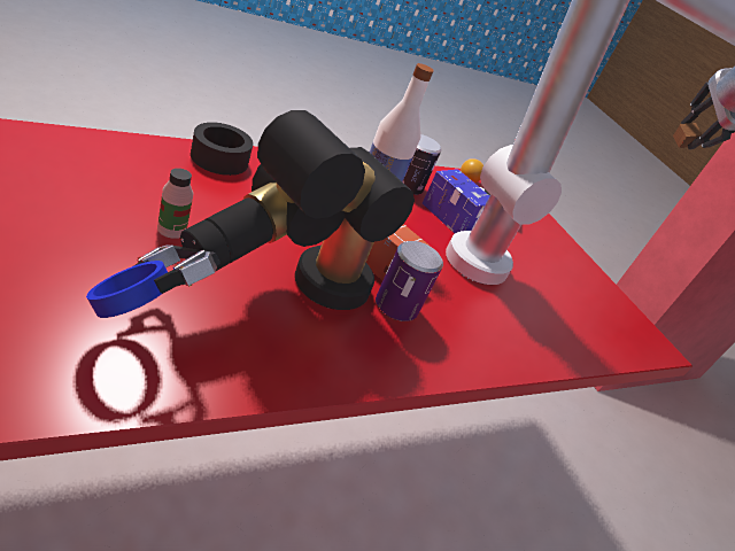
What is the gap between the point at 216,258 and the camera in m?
0.695

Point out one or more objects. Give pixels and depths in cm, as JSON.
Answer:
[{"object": "bottle", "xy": [176, 203], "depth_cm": 88.1}, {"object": "can", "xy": [409, 280], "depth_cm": 89.1}, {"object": "cube", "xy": [686, 134], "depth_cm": 113.0}]

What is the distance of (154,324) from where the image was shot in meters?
0.776

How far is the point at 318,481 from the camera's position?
4.939ft

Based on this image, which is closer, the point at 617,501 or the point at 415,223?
the point at 415,223

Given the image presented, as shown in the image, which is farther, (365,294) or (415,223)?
(415,223)

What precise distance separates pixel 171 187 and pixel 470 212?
0.572 meters

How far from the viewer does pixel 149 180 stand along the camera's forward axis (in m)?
1.014

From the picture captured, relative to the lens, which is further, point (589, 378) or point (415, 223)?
point (415, 223)

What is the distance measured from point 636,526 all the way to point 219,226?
1.588m

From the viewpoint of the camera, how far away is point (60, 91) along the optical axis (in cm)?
253.4

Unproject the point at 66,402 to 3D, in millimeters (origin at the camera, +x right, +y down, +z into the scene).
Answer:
(-327, 138, 651)

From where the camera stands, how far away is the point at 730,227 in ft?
5.699

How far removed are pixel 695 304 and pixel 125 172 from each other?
178.0cm

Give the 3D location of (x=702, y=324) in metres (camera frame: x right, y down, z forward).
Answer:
(1.164, 0.170, 2.087)

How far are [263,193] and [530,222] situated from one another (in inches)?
19.41

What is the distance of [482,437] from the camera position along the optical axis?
5.909 feet

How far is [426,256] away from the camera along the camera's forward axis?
2.970 feet
